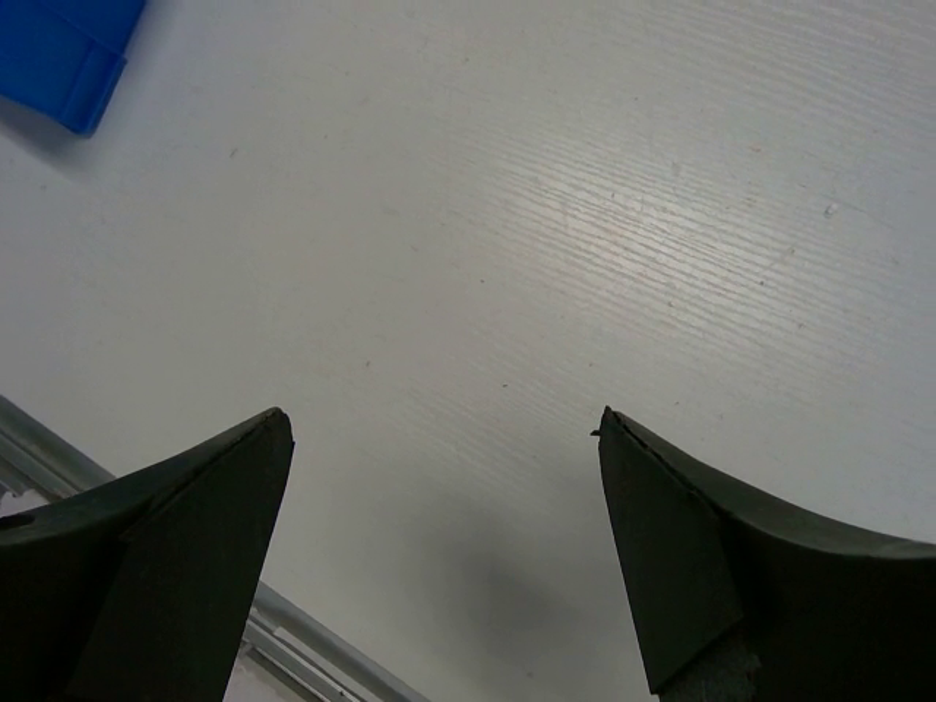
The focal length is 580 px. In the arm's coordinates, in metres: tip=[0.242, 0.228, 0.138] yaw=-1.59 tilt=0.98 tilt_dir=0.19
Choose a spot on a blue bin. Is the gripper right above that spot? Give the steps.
Blue bin: at (63, 47)
Spot straight below the gripper: (531, 411)
Offset right in the picture: about -0.249 m
Offset up in the picture: about 0.193 m
Picture right, in the arm's axes = (cos(yaw), sin(yaw)) = (cos(-1.59), sin(-1.59)) = (-0.019, -1.000)
Picture up, in the arm's axes = (-sin(yaw), cos(yaw)) = (1.000, -0.019)
Move = offset right * picture right + offset up * picture up = -0.249 * (-0.019, -1.000) + 0.193 * (1.000, -0.019) = (0.198, 0.245) m
New position = tip + move = (0.242, 0.228) + (0.198, 0.245) = (0.440, 0.473) m
Length of the move = sqrt(0.198^2 + 0.245^2) = 0.315 m
Lined up (within 0.02 m)? 0.315 >= 0.02, so no
